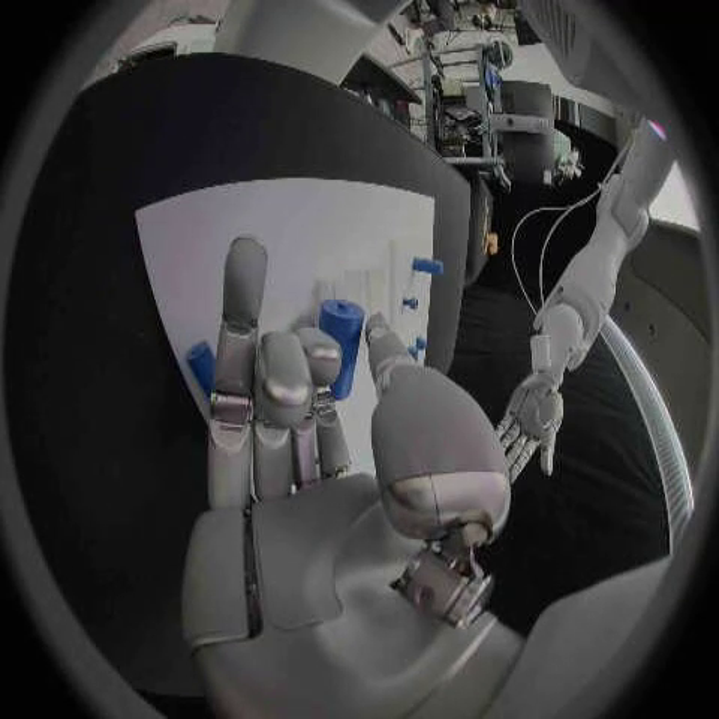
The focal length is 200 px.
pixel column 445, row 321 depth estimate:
542 mm.
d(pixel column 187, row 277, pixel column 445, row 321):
582 mm.
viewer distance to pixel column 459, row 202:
443 mm.
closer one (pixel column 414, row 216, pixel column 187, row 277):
Pixel column 187, row 277.
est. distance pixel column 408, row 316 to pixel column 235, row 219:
258 mm.
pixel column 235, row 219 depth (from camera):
95 mm.
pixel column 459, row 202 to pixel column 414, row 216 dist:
328 mm.
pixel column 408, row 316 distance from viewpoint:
303 mm.
